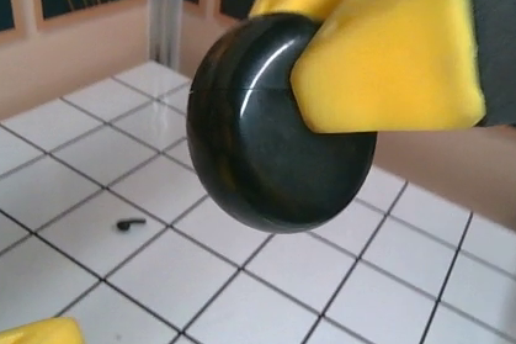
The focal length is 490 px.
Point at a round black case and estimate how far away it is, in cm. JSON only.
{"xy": [274, 121], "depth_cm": 9.9}
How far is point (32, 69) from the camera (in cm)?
68.2
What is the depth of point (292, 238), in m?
0.581
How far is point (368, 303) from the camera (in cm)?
52.5
